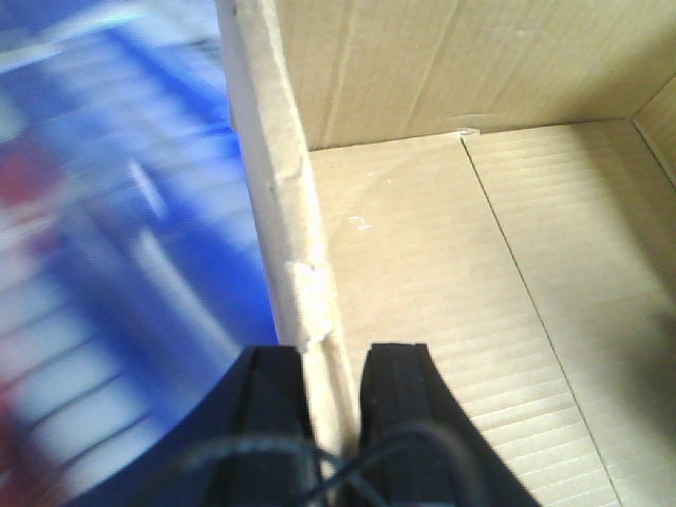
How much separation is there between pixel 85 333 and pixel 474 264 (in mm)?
260

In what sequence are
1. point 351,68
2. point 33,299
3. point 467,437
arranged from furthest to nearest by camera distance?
point 33,299
point 351,68
point 467,437

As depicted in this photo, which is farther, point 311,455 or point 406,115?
point 406,115

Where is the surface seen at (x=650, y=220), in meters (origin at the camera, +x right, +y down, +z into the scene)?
(0.219, -0.007, 0.357)

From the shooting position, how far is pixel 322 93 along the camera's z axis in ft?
0.94

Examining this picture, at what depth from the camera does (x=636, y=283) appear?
13.16 inches

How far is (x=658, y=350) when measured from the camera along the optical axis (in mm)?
318

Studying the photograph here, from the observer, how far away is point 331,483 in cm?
7.7

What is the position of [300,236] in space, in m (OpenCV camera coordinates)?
(-0.005, 0.001, 0.106)

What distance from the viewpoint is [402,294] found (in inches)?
11.94

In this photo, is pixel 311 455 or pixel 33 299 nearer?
pixel 311 455

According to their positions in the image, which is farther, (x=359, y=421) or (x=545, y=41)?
(x=545, y=41)

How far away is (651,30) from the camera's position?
12.16 inches

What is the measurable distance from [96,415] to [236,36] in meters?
0.28

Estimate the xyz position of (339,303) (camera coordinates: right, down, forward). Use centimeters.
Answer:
(0.8, 4.1, 29.5)

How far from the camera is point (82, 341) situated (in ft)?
1.16

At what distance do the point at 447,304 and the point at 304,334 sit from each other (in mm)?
222

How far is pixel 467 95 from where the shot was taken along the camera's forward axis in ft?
1.06

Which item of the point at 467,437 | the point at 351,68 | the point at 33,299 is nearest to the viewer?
the point at 467,437

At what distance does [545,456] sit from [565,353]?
0.196 ft

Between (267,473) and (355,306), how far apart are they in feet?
0.74

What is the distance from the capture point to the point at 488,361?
0.29 metres

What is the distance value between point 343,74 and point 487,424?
0.663 feet
